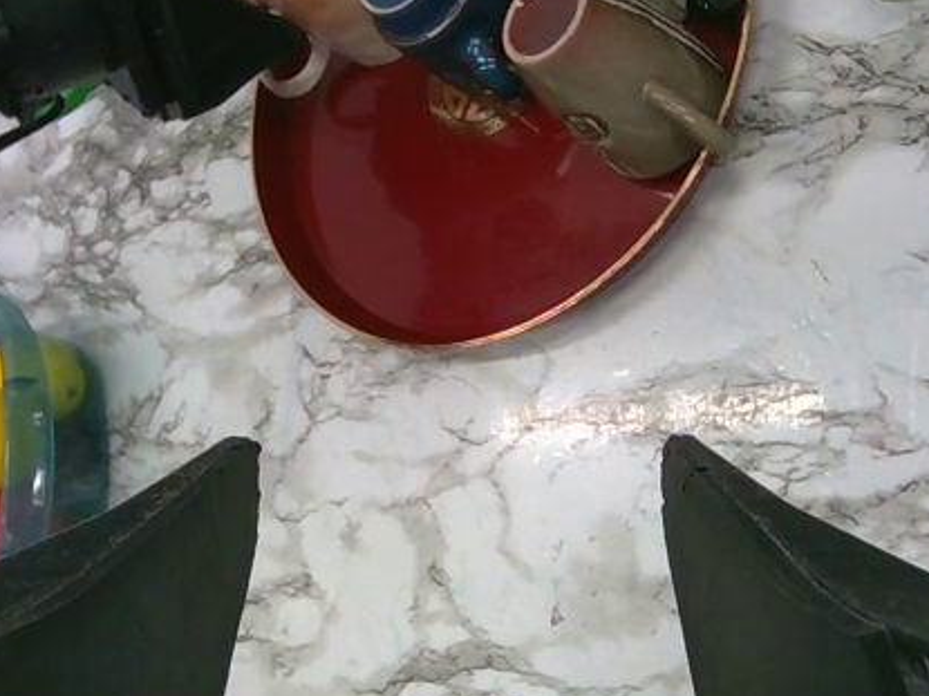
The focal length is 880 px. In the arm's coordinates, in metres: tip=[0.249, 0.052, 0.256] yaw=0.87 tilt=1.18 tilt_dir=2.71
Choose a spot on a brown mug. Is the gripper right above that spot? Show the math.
Brown mug: pixel (605, 59)
Where the gripper would land: (811, 501)
Gap right in the picture ≈ -0.040 m
Gap up in the picture ≈ 0.164 m
Picture right, in the arm's axes = (cos(yaw), sin(yaw)) = (cos(0.87), sin(0.87)) = (0.645, 0.764)
Picture up, in the arm's axes = (-sin(yaw), cos(yaw)) = (-0.764, 0.645)
Move = gap right × picture right + gap up × picture up = -0.040 × (0.645, 0.764) + 0.164 × (-0.764, 0.645) = (-0.151, 0.075) m
Target = tip + move = (0.249, 0.052) + (-0.151, 0.075) = (0.098, 0.127) m
Distance to move = √((-0.151)² + 0.075²) = 0.169 m
Lined up (within 0.02 m)? 0.169 ≥ 0.02, so no
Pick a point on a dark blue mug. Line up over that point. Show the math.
Dark blue mug: pixel (435, 3)
Where the gripper would land: (811, 501)
Gap right in the picture ≈ -0.125 m
Gap up in the picture ≈ 0.223 m
Picture right, in the arm's axes = (cos(yaw), sin(yaw)) = (cos(0.87), sin(0.87)) = (0.645, 0.764)
Picture up, in the arm's axes = (-sin(yaw), cos(yaw)) = (-0.764, 0.645)
Move = gap right × picture right + gap up × picture up = -0.125 × (0.645, 0.764) + 0.223 × (-0.764, 0.645) = (-0.251, 0.048) m
Target = tip + move = (0.249, 0.052) + (-0.251, 0.048) = (-0.002, 0.100) m
Distance to move = √((-0.251)² + 0.048²) = 0.256 m
Lined up before moving (within 0.02 m)? 0.256 ≥ 0.02, so no
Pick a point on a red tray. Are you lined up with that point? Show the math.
Red tray: pixel (439, 220)
Where the gripper would land: (811, 501)
Gap right in the picture ≈ -0.176 m
Gap up in the picture ≈ 0.153 m
Picture right, in the arm's axes = (cos(yaw), sin(yaw)) = (cos(0.87), sin(0.87)) = (0.645, 0.764)
Picture up, in the arm's axes = (-sin(yaw), cos(yaw)) = (-0.764, 0.645)
Move = gap right × picture right + gap up × picture up = -0.176 × (0.645, 0.764) + 0.153 × (-0.764, 0.645) = (-0.230, -0.036) m
Target = tip + move = (0.249, 0.052) + (-0.230, -0.036) = (0.019, 0.016) m
Distance to move = √((-0.230)² + (-0.036)²) = 0.233 m
Lined up (within 0.02 m)? 0.233 ≥ 0.02, so no
